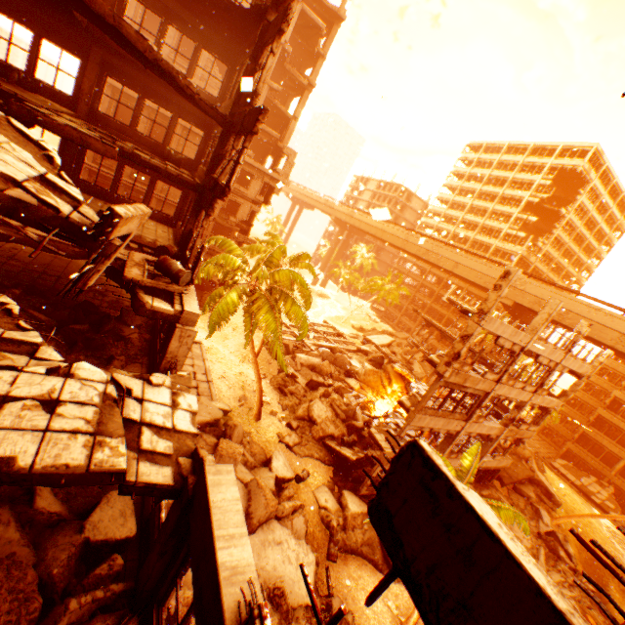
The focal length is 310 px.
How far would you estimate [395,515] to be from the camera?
2.04 m

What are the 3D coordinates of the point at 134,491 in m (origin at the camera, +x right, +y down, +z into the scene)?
(-2.49, 2.51, 4.37)

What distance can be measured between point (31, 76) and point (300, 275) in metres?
13.7

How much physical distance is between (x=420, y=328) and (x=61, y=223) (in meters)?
36.4

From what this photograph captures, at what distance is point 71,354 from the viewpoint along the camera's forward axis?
883 centimetres

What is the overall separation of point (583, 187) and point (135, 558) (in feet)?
245

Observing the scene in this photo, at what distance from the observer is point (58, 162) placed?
555cm

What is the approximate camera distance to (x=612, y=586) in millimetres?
26672

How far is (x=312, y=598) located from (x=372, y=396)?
97.3 ft

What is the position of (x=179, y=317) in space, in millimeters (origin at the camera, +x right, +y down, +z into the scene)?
(-3682, 148, 8633)

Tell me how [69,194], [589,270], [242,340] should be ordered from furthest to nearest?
[589,270] > [242,340] > [69,194]

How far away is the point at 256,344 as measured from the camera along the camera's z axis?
31672 millimetres

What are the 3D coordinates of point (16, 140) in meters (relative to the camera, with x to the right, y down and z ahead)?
(-4.91, -2.85, 5.17)

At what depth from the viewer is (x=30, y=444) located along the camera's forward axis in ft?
12.5

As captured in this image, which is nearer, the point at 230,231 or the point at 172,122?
the point at 172,122

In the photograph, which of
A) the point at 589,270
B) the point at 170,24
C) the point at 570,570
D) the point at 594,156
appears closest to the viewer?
the point at 170,24

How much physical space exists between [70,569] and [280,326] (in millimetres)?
12901

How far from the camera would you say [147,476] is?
14.7ft

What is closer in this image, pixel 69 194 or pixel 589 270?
pixel 69 194

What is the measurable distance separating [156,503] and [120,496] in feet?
2.35

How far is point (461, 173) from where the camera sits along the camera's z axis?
66500 millimetres

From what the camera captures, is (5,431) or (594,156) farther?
(594,156)

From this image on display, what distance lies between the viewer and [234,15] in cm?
1112
